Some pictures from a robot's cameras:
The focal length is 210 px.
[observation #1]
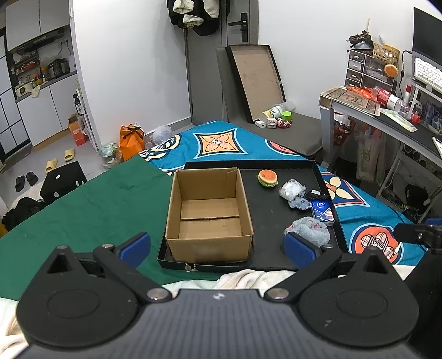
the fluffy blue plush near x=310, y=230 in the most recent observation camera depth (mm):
382
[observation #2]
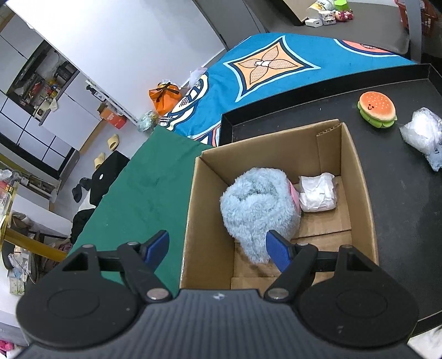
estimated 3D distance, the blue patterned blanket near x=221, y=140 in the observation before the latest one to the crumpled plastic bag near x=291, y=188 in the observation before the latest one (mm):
375
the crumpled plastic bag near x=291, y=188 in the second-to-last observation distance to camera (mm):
508
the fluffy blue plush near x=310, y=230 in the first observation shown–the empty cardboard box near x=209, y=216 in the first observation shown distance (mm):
238
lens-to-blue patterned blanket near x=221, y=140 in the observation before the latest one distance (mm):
785
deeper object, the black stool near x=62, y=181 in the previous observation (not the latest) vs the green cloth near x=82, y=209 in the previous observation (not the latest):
black stool
